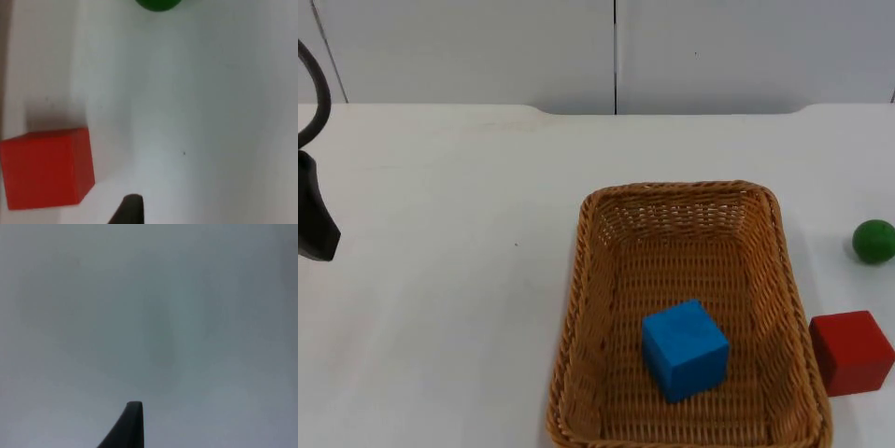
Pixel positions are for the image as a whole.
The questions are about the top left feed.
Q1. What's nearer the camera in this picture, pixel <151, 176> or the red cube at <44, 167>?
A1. red cube at <44, 167>

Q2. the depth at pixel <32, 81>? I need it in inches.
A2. 11.0

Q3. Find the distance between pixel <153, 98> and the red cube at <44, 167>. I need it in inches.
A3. 3.9

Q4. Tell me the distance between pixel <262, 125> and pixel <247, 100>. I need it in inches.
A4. 0.9

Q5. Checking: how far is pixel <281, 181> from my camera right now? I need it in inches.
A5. 10.5

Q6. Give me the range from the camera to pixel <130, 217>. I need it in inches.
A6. 3.8

